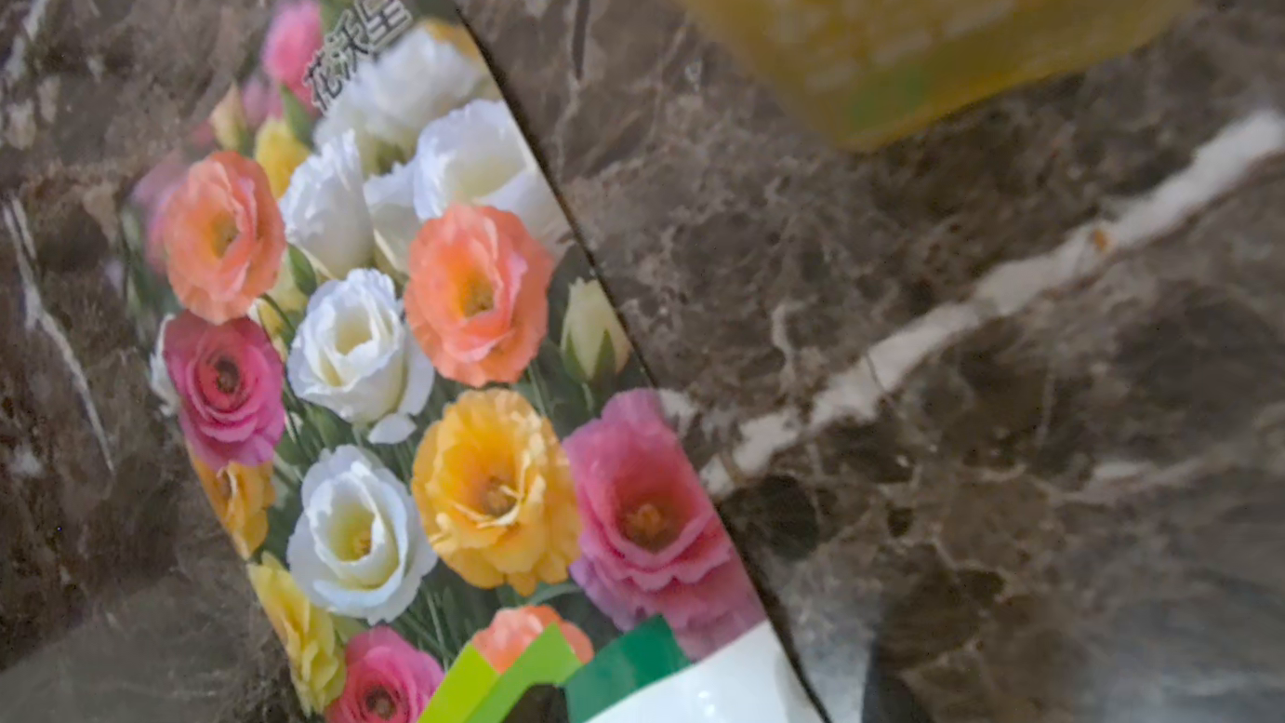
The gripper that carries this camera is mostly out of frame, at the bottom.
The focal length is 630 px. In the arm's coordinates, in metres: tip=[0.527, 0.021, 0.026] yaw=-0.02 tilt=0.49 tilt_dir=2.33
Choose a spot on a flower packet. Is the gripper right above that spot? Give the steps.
Flower packet: pixel (440, 464)
Going straight down, the gripper lands at: (734, 680)
Gap right in the picture ≈ -0.062 m
Gap up in the picture ≈ 0.027 m
Picture right, in the arm's axes = (cos(yaw), sin(yaw)) = (cos(-0.02), sin(-0.02)) = (1.000, -0.020)
Picture up, in the arm's axes = (-sin(yaw), cos(yaw)) = (0.020, 1.000)
Move = gap right × picture right + gap up × picture up = -0.062 × (1.000, -0.020) + 0.027 × (0.020, 1.000) = (-0.061, 0.028) m
New position = tip + move = (0.527, 0.021) + (-0.061, 0.028) = (0.466, 0.049) m
Length of the move = √((-0.061)² + 0.028²) = 0.067 m
Lined up (within 0.02 m)? 0.067 ≥ 0.02, so no
